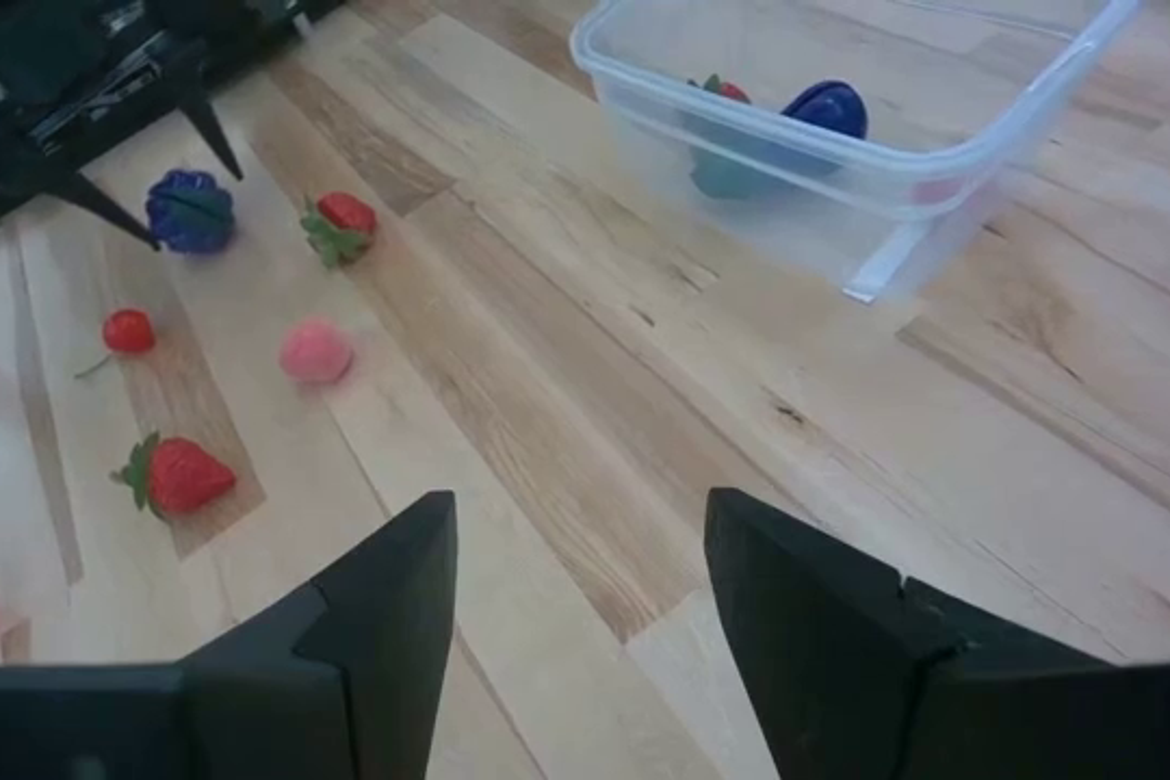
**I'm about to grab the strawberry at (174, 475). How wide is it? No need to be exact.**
4 centimeters

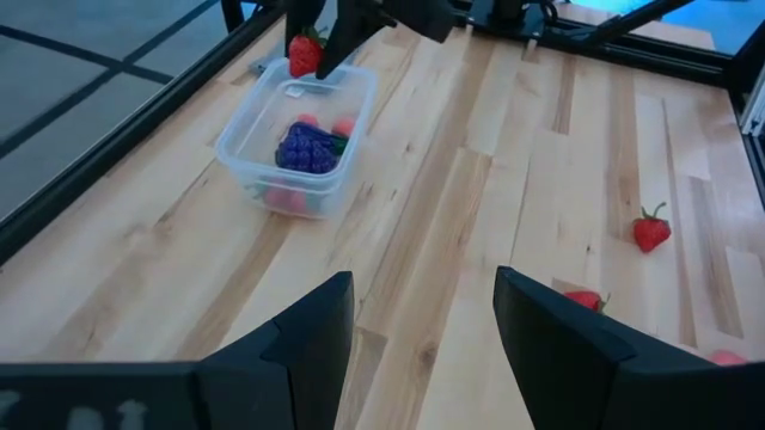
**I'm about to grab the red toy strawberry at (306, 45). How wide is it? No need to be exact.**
3 centimeters

